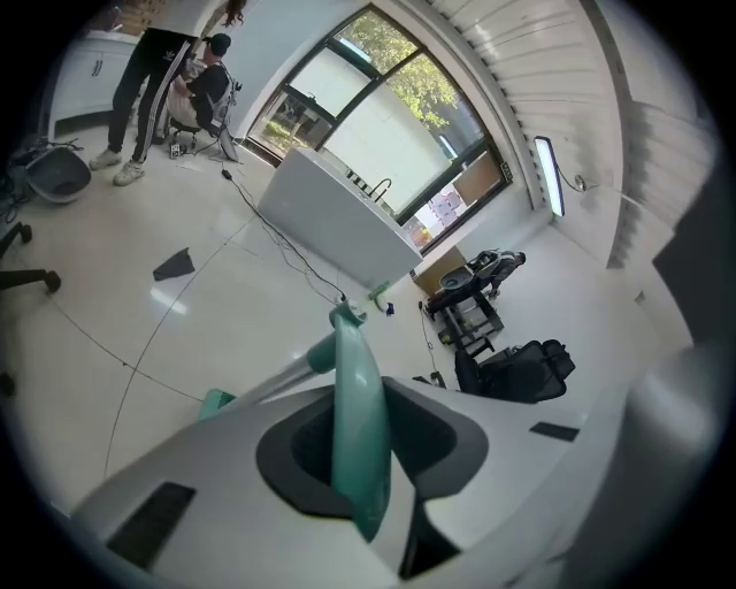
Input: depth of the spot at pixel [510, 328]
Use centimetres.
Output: roughly 365.8 cm
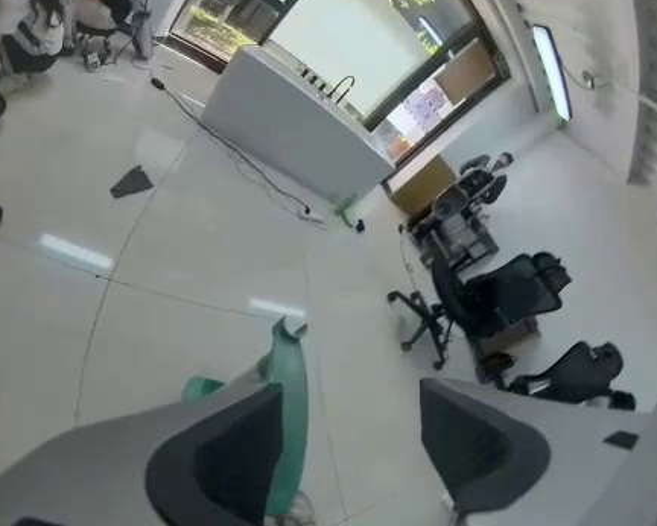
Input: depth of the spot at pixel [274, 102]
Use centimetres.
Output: roughly 211.0 cm
